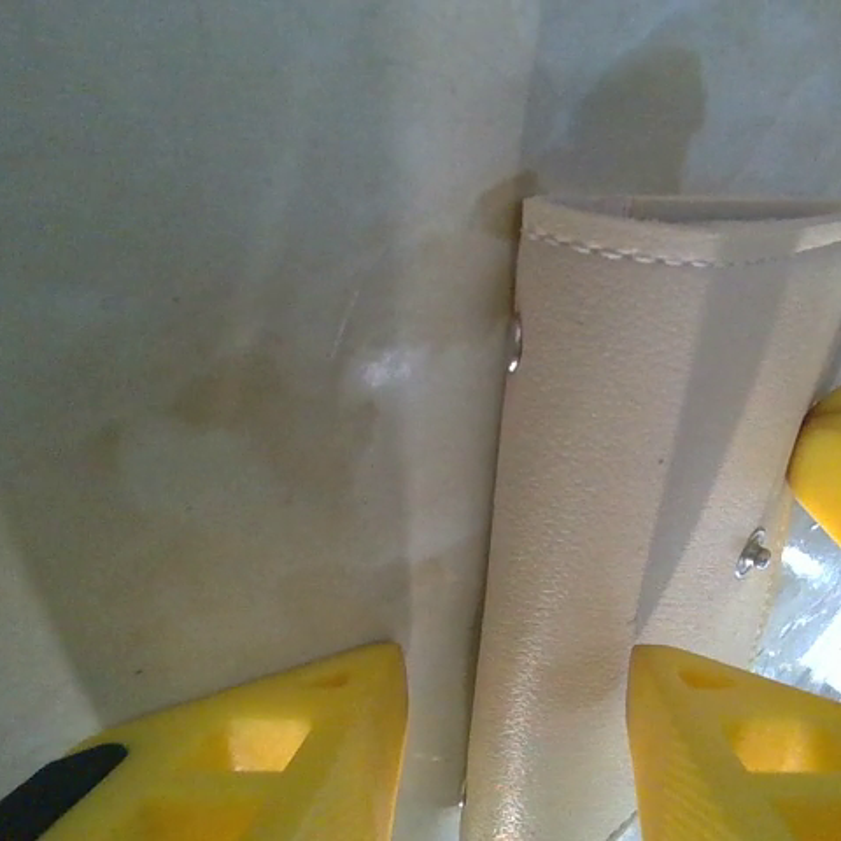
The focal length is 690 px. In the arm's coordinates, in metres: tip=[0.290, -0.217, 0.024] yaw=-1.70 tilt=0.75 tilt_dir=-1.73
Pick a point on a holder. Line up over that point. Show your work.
Holder: at (643, 438)
Where the gripper would land: (516, 677)
Error right in the picture: about 0.012 m
Error up in the picture: about 0.036 m
Picture right, in the arm's axes = (cos(yaw), sin(yaw)) = (cos(-1.70), sin(-1.70)) = (-0.129, -0.992)
Picture up, in the arm's axes = (-sin(yaw), cos(yaw)) = (0.992, -0.129)
Move = error right * picture right + error up * picture up = 0.012 * (-0.129, -0.992) + 0.036 * (0.992, -0.129) = (0.034, -0.017) m
Target = tip + move = (0.290, -0.217) + (0.034, -0.017) = (0.324, -0.234) m
Distance to move = sqrt(0.034^2 + (-0.017)^2) = 0.038 m
Lined up to begin with (within 0.02 m)? 0.038 >= 0.02, so no
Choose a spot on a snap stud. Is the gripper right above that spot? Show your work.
Snap stud: at (754, 552)
Where the gripper would land: (516, 677)
Error right in the picture: about 0.049 m
Error up in the picture: about -0.001 m
Picture right, in the arm's axes = (cos(yaw), sin(yaw)) = (cos(-1.70), sin(-1.70)) = (-0.129, -0.992)
Picture up, in the arm's axes = (-sin(yaw), cos(yaw)) = (0.992, -0.129)
Move = error right * picture right + error up * picture up = 0.049 * (-0.129, -0.992) + (-0.001) * (0.992, -0.129) = (-0.007, -0.048) m
Target = tip + move = (0.290, -0.217) + (-0.007, -0.048) = (0.283, -0.265) m
Distance to move = sqrt((-0.007)^2 + (-0.048)^2) = 0.049 m
Lined up (within 0.02 m)? 0.049 >= 0.02, so no
